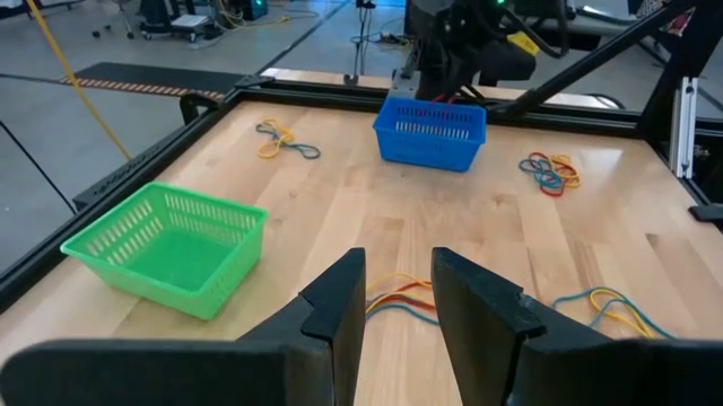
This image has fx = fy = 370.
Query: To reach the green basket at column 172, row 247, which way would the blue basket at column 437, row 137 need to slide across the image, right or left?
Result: Left
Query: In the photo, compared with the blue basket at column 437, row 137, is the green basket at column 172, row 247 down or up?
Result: Down
